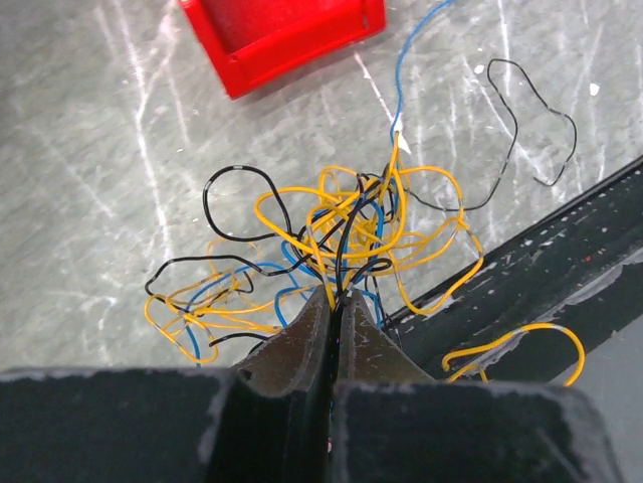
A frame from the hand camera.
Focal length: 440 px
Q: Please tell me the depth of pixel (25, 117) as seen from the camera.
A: 0.308 m
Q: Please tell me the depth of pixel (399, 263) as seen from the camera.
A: 0.342 m
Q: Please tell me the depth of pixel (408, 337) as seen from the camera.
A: 0.344 m
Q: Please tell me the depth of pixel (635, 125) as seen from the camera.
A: 0.355 m
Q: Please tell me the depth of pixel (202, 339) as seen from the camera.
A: 0.329 m
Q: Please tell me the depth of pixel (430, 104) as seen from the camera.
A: 0.335 m
